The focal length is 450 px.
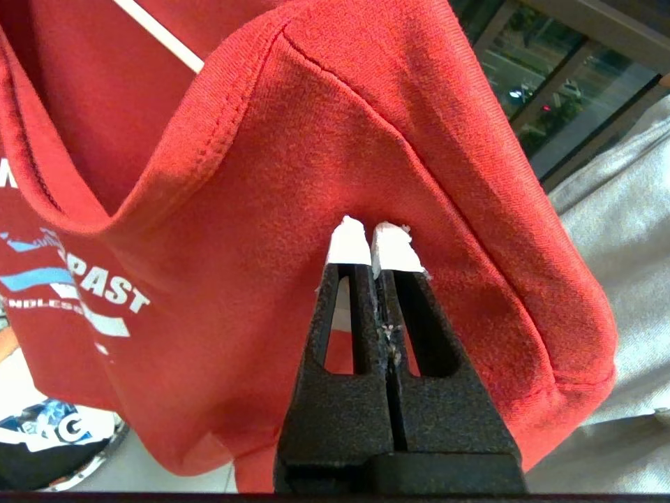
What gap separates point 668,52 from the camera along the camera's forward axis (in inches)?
22.74

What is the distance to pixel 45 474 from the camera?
77.1cm

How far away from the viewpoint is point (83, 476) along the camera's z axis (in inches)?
30.94

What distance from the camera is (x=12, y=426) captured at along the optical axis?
0.77 meters

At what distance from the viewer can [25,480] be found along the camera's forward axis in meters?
0.76

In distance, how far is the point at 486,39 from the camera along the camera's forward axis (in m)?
0.66
